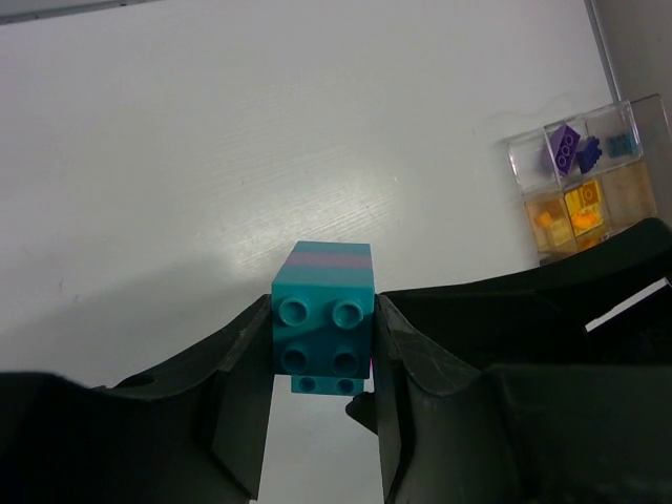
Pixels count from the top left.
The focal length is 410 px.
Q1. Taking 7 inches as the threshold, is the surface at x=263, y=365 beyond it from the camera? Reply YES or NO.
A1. NO

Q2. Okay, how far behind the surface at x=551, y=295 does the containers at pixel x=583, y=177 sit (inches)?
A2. approx. 14.5 inches

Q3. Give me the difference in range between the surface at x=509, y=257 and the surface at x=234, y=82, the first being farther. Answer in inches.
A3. approx. 4.9 inches

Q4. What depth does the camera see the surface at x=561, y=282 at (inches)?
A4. approx. 6.3 inches

